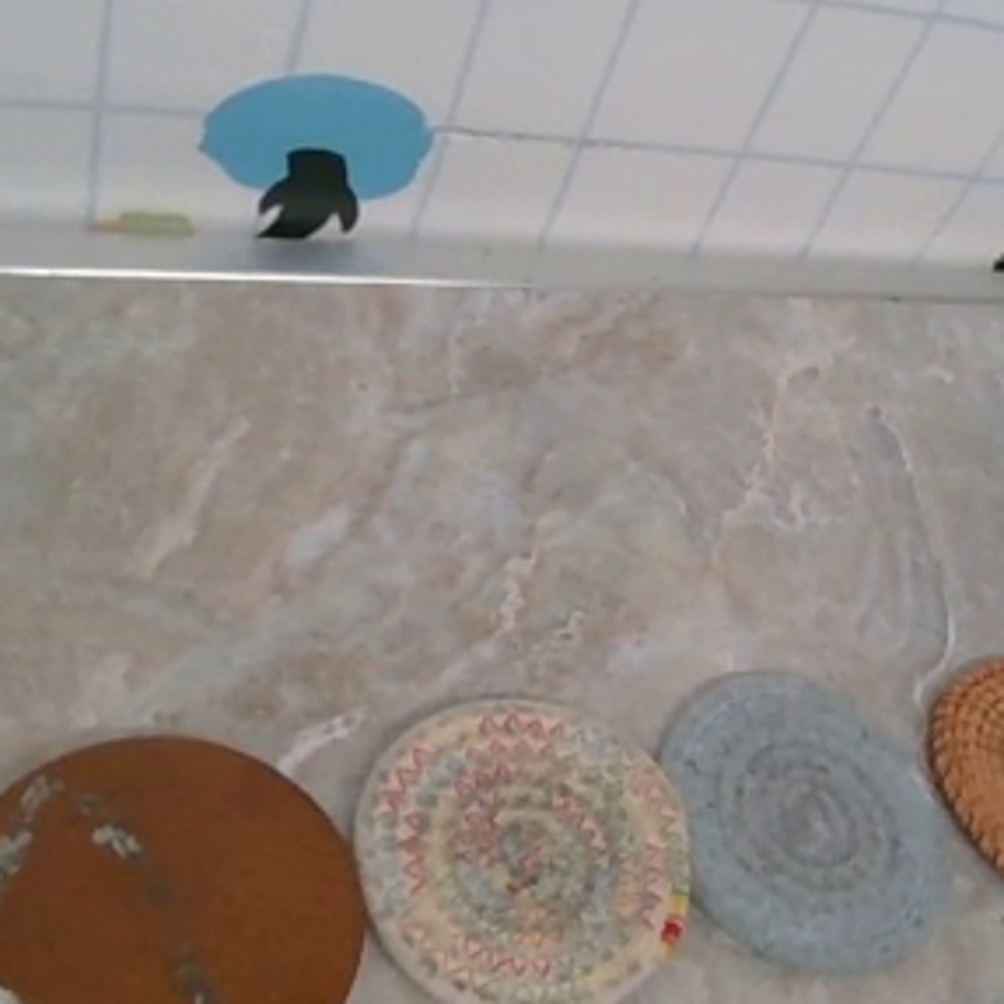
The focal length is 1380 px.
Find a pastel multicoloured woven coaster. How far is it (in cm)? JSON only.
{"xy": [519, 858], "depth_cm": 41.4}
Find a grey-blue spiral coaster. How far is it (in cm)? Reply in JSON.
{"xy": [802, 816], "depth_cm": 45.8}
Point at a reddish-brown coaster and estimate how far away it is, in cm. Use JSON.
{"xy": [148, 911], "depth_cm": 36.4}
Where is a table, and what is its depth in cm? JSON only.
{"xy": [564, 481], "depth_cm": 51.8}
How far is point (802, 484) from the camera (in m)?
0.559
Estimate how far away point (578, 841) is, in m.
0.424
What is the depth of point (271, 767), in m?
0.400
